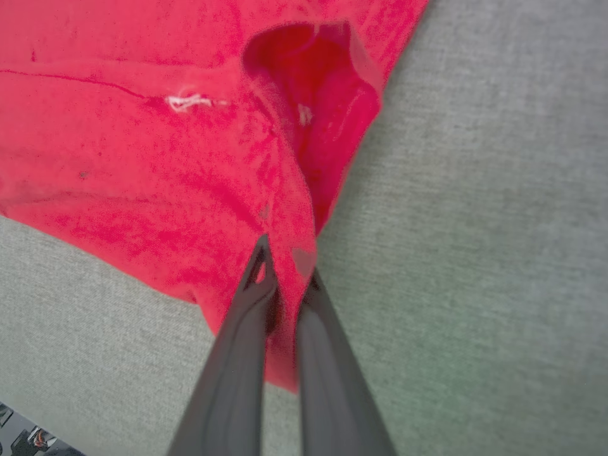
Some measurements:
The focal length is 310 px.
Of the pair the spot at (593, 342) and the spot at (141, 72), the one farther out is the spot at (141, 72).
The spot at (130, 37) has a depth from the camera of 12.6 centimeters.
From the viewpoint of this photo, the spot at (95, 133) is 12.6 centimeters away.
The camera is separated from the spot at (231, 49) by 11.6 centimeters.
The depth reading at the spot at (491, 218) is 10.2 centimeters.
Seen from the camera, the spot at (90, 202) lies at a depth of 13.0 centimeters.
